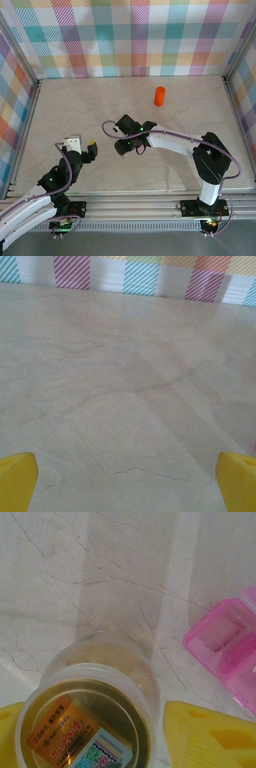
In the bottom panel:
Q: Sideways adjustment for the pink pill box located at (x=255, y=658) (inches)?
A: It's 3.2 inches right.
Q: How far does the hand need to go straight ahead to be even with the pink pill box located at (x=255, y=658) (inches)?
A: Approximately 1.7 inches.
